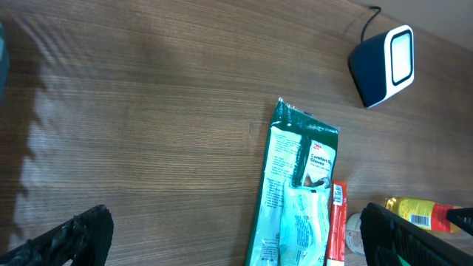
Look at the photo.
| the teal foil pouch located at (303, 139) horizontal offset from tool tip | 10.1 centimetres right |
| remaining stroke from the jaw tips to the yellow bottle | 22.3 centimetres |
| sideways move to the yellow bottle | 30.4 centimetres right |
